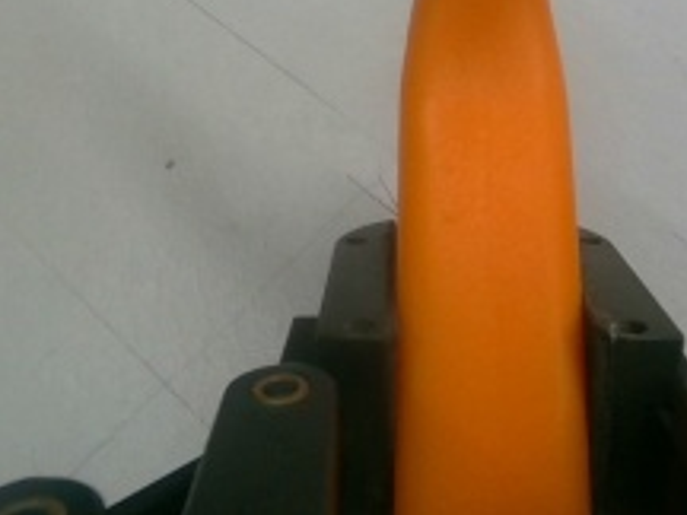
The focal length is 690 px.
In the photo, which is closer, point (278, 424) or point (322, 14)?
point (278, 424)

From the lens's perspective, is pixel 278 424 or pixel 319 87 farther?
pixel 319 87

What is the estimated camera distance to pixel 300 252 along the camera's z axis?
20.0cm

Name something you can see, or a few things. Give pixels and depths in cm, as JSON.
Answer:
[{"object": "hand brush", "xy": [491, 338], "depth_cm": 8.1}]

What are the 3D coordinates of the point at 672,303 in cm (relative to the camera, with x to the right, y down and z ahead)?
(9.1, 1.3, 18.4)

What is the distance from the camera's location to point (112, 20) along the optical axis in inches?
9.42

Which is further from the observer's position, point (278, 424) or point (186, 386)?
point (186, 386)

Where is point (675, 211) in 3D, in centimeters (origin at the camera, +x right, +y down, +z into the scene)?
(9.8, -1.4, 19.4)

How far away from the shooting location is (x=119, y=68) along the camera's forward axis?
231mm

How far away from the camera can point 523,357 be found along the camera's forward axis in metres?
0.080

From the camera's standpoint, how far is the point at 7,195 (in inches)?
8.49

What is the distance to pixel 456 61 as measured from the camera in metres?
0.092

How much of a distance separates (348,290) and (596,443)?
3.5 centimetres

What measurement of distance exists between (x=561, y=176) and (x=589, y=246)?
0.017 meters

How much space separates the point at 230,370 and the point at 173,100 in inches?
3.59

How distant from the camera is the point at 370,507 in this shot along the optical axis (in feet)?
0.266

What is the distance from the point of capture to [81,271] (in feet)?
0.669

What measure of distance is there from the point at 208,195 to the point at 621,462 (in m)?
0.157
